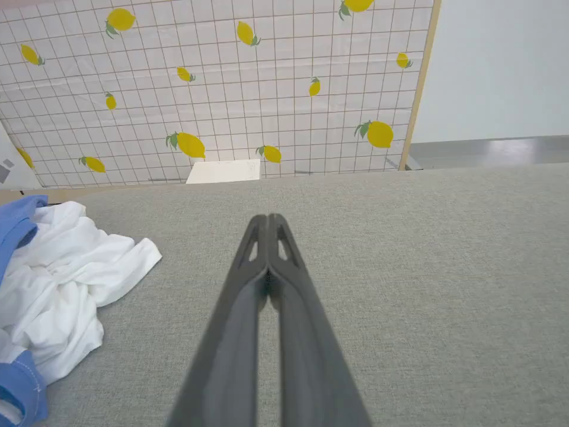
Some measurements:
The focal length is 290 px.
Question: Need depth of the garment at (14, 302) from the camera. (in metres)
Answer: 0.188 metres

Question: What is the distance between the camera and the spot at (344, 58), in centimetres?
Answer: 77.6 centimetres

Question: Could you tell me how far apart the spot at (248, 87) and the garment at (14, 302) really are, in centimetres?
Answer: 75.2 centimetres

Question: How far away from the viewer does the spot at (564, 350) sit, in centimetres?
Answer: 22.0 centimetres

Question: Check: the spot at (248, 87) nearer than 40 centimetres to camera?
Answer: nope

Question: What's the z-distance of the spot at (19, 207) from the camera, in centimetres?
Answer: 25.6 centimetres

